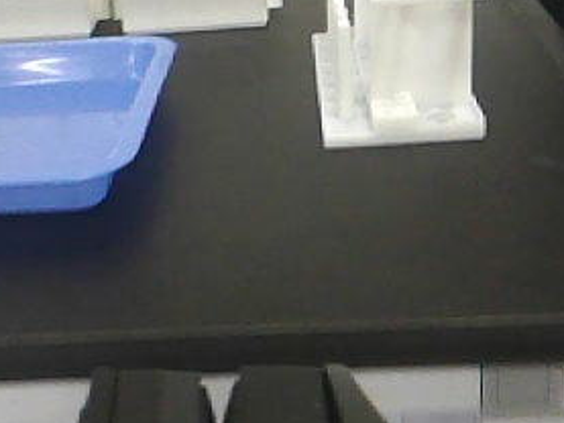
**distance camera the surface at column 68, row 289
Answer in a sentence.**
The camera depth at the surface at column 68, row 289 is 19.5 in.

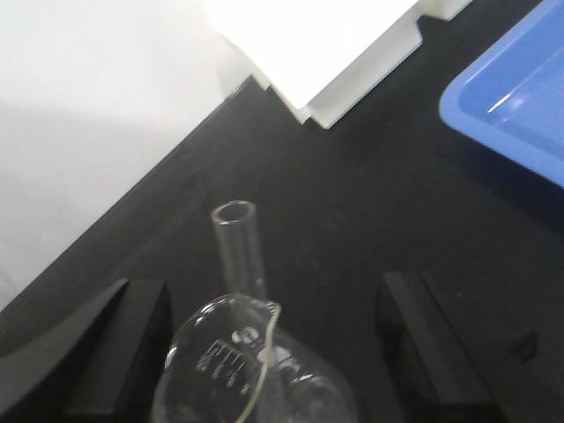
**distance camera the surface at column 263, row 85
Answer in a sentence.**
The camera depth at the surface at column 263, row 85 is 24.0 in.

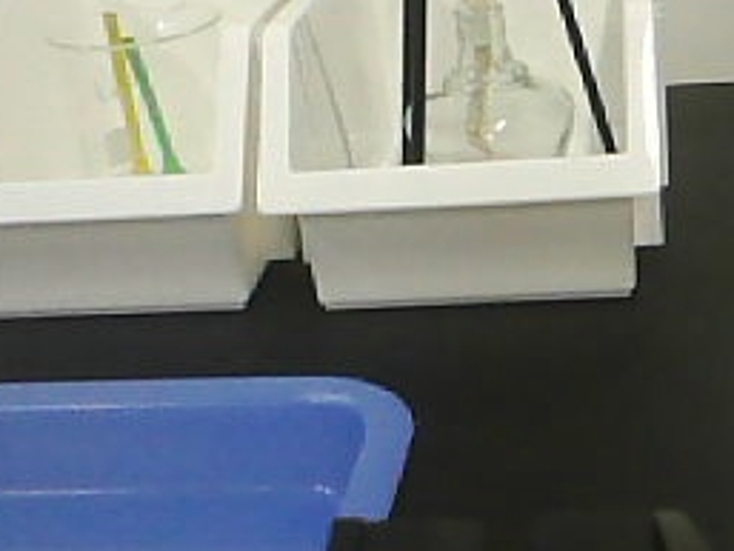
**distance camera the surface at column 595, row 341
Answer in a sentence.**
The camera depth at the surface at column 595, row 341 is 20.5 in.

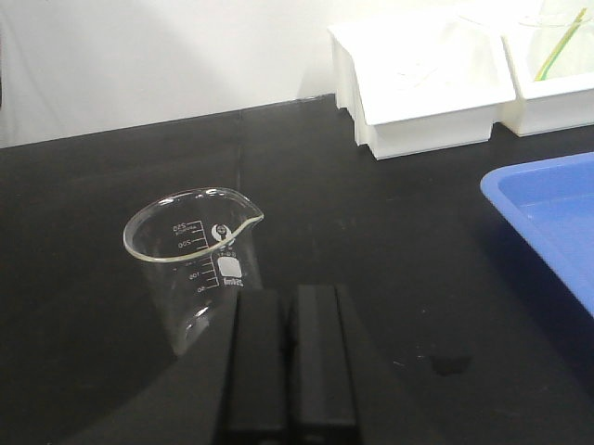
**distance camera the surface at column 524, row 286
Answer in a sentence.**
The camera depth at the surface at column 524, row 286 is 12.6 in.

